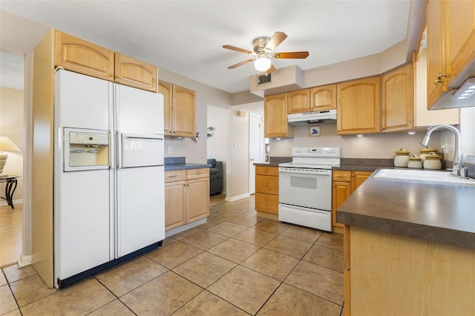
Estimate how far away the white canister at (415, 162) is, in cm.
265.0
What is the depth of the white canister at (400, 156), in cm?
286.3
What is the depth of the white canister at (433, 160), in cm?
242.8
